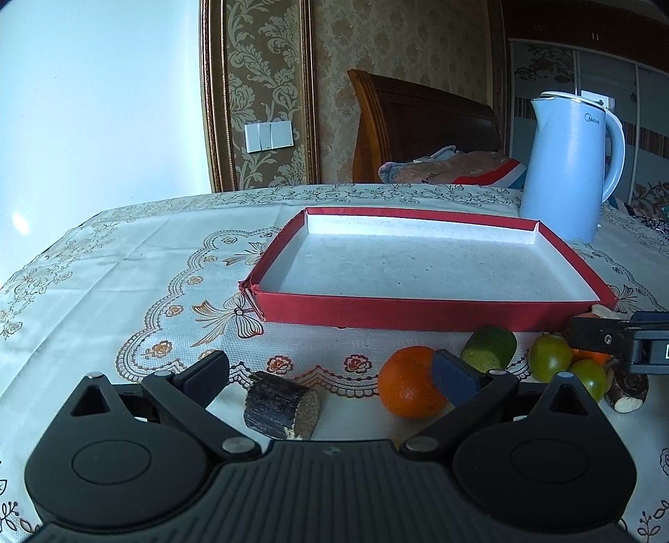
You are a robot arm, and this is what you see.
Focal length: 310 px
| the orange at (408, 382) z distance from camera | 15.3cm. |
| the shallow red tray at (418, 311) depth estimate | 21.5cm. |
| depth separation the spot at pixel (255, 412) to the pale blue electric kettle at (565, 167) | 20.7cm. |
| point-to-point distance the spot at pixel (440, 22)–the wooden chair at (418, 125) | 92.0cm. |
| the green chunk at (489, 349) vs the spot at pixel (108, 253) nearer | The green chunk at (489, 349). |
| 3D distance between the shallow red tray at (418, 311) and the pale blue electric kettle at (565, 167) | 37.3cm. |
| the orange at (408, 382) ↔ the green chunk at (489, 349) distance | 6.2cm. |
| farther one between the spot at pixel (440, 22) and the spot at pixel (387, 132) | The spot at pixel (440, 22). |
